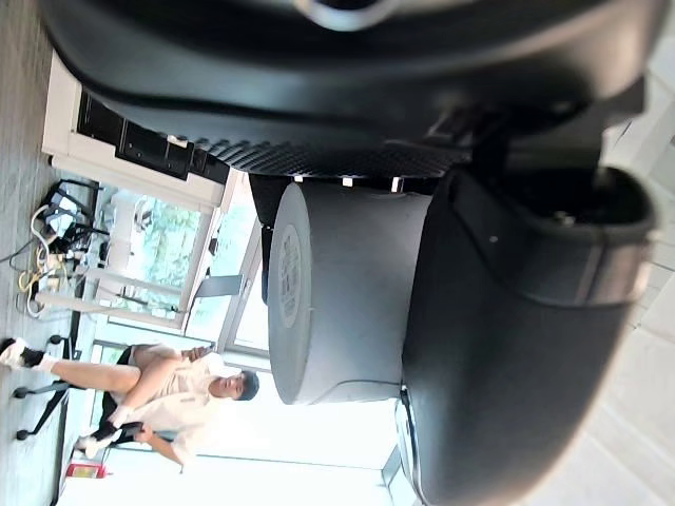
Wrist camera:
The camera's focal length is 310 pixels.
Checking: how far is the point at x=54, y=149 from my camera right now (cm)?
Approximately 127.5 cm
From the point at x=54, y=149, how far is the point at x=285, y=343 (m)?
Approximately 1.771 m
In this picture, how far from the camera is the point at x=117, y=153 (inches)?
Approximately 42.4 in
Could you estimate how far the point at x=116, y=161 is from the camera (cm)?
Approximately 135.2 cm
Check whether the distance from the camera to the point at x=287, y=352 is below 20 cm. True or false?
True
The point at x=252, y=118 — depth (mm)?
Approximately 50 mm
